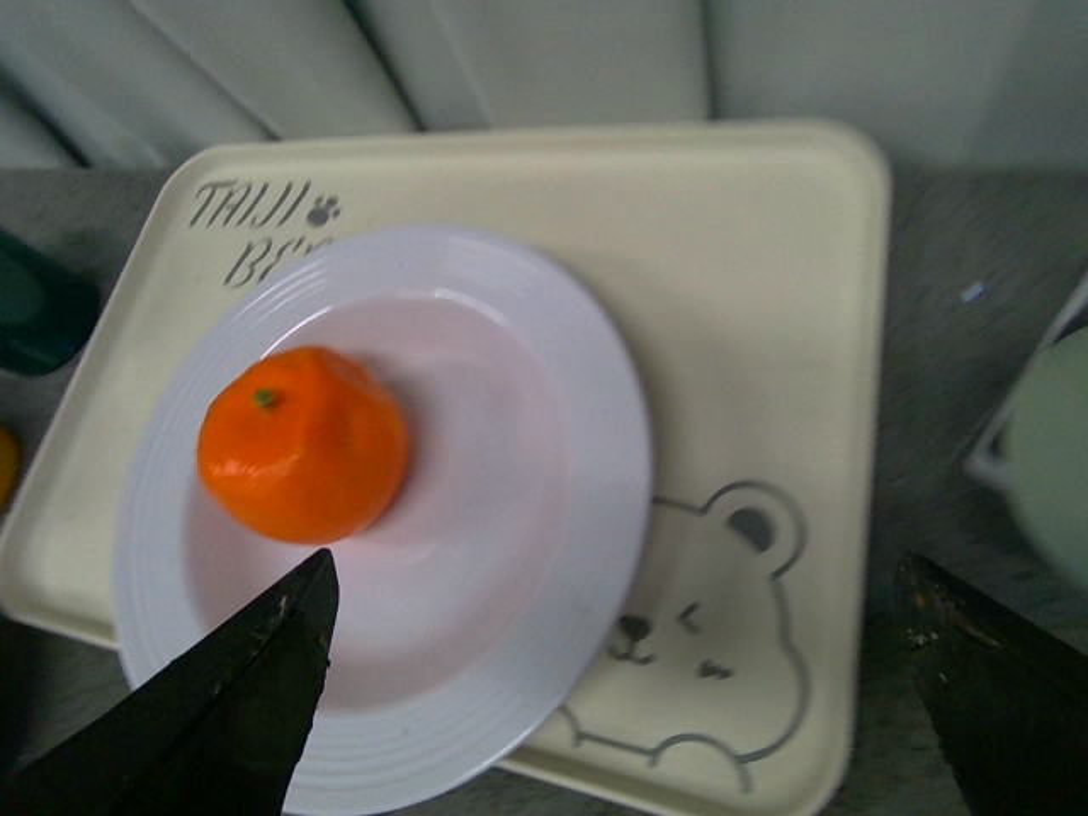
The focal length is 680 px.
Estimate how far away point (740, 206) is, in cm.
28.6
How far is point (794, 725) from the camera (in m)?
0.213
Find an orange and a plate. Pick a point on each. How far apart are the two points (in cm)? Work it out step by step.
Orange: at (303, 437), depth ~ 23.4 cm
Plate: at (485, 587), depth ~ 26.0 cm
Gap across the image ~ 8.4 cm
Depth gap = 26.0 - 23.4 = 2.6 cm
Total distance = sqrt(gap across the image**2 + depth gap**2) = sqrt(8.4**2 + 2.6**2) = 8.8 cm
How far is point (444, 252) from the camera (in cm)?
29.0
